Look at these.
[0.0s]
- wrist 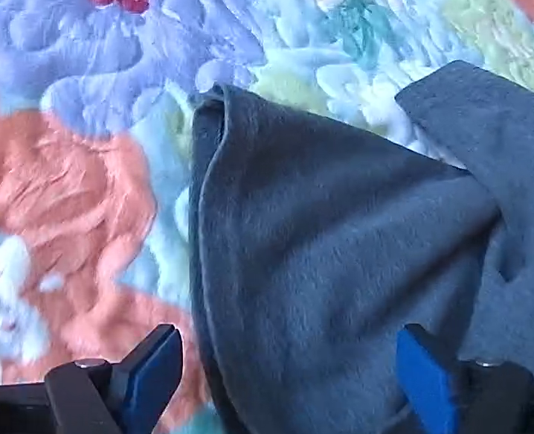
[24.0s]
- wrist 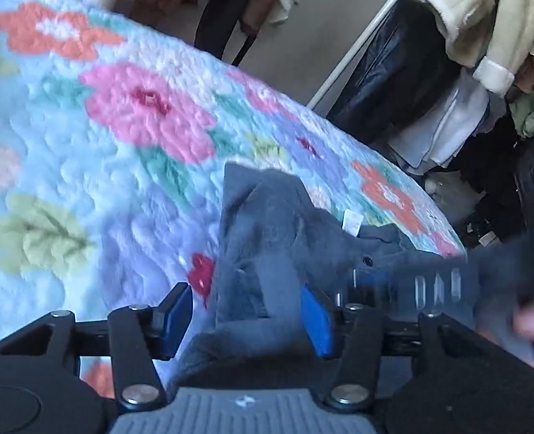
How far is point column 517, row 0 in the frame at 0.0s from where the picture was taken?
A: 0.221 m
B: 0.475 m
B: 0.475 m
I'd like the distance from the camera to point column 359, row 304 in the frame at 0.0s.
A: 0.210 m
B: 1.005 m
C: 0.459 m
A: 0.210 m
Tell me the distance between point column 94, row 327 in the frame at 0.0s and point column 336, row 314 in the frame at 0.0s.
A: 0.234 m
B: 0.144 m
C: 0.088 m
C: 0.088 m
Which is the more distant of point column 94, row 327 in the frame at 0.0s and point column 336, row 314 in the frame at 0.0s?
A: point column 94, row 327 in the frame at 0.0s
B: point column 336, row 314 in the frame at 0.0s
B: point column 336, row 314 in the frame at 0.0s
